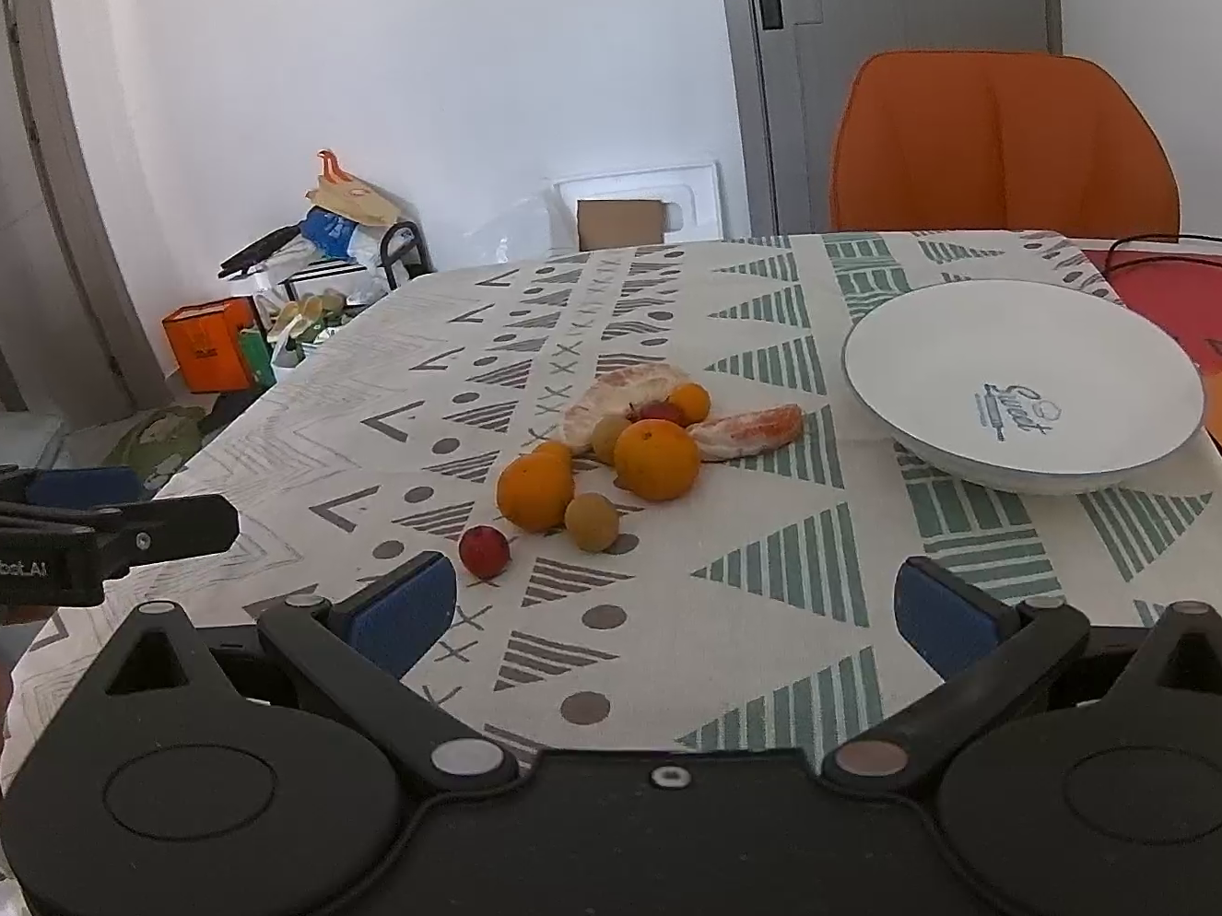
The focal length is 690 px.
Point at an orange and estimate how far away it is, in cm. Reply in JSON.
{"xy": [659, 462], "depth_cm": 33.0}
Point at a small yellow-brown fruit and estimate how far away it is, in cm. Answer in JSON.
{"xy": [593, 520], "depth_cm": 31.4}
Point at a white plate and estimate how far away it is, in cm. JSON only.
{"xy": [1032, 387], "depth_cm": 36.7}
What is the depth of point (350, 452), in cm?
41.9
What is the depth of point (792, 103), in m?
1.656
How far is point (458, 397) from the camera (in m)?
0.457
